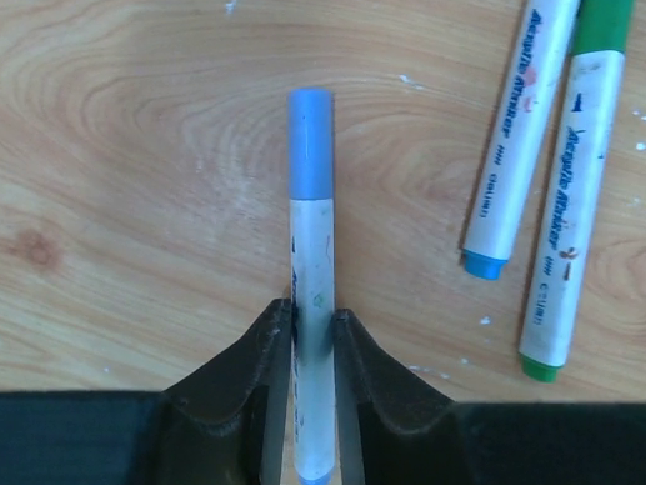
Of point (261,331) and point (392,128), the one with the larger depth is point (392,128).
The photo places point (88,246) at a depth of one hundred fifty-three millimetres.
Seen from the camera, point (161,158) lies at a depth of one hundred forty-eight millimetres.
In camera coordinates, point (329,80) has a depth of one hundred forty-two millimetres.
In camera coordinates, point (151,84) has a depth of one hundred forty-five millimetres.
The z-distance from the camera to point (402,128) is one hundred forty-three millimetres.
